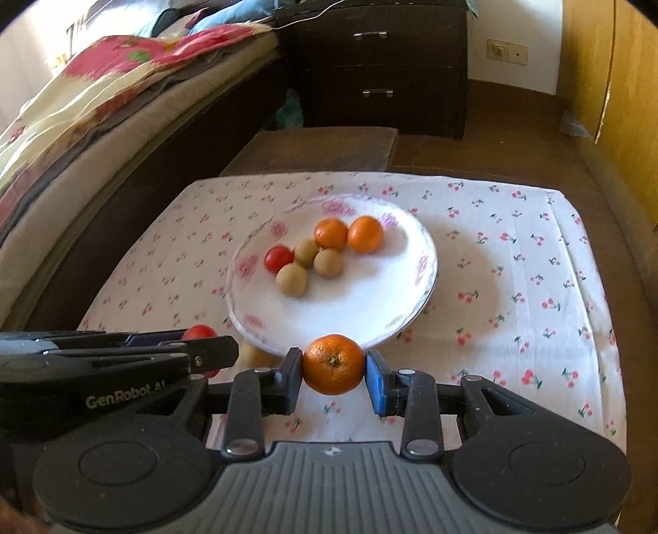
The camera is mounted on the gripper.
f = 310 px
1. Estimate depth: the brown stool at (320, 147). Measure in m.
~0.452 m.
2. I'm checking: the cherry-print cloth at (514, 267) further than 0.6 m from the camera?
No.
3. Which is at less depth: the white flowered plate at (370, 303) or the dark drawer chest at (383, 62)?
The white flowered plate.
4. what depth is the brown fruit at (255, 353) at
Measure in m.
~0.228 m.
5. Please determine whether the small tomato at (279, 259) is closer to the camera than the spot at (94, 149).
Yes.
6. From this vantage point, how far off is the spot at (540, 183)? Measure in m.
~0.683 m.
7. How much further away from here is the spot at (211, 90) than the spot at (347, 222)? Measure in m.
~0.209 m.
